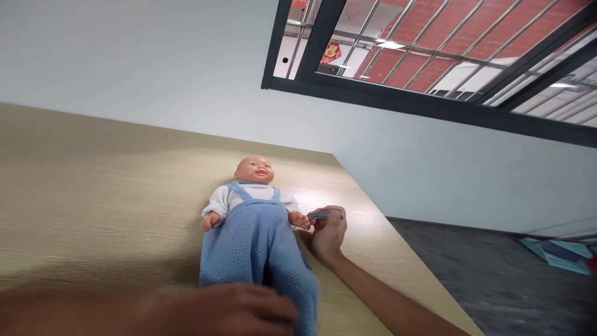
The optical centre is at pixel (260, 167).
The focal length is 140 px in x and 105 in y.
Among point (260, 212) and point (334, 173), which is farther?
point (334, 173)

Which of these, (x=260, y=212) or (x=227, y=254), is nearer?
(x=227, y=254)

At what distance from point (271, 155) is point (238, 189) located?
0.329m

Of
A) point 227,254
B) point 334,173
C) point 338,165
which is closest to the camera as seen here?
point 227,254

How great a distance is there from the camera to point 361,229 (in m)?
0.364

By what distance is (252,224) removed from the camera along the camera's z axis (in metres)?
0.238

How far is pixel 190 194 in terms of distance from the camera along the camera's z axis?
381mm

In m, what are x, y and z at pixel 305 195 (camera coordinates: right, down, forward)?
(0.137, 0.113, 0.445)

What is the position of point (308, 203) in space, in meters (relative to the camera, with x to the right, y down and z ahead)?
(0.137, 0.136, 0.417)

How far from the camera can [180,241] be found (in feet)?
0.891

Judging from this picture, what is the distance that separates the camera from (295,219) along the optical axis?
28.3 cm

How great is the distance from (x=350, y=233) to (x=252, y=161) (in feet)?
1.099

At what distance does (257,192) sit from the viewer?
32.7cm

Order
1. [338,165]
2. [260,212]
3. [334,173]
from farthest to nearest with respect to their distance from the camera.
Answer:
[338,165]
[334,173]
[260,212]

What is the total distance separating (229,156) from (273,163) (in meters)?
0.175

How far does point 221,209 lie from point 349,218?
342 millimetres

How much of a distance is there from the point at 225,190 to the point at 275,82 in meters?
0.554

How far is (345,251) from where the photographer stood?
308 millimetres

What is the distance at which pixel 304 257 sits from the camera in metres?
0.271

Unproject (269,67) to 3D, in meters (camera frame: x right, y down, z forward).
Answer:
(0.029, -0.473, 0.518)

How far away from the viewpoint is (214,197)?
0.336 m

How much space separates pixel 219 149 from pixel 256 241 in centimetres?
44.6
